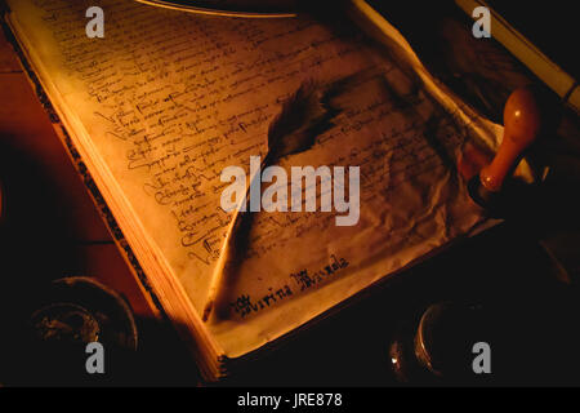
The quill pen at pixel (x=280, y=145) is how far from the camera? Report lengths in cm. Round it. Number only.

47

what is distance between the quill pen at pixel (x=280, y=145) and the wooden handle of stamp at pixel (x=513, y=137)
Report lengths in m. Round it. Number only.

0.18

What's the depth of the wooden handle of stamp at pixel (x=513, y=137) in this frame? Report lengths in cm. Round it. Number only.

41

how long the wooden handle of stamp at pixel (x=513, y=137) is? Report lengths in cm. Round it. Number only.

7

